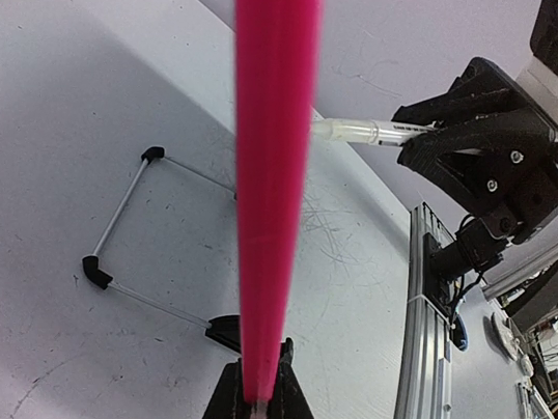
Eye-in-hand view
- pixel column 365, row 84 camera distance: 676 mm.
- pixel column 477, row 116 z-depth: 152 mm.
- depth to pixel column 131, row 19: 452 mm.
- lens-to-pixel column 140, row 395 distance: 197 mm.
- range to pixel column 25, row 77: 266 mm.
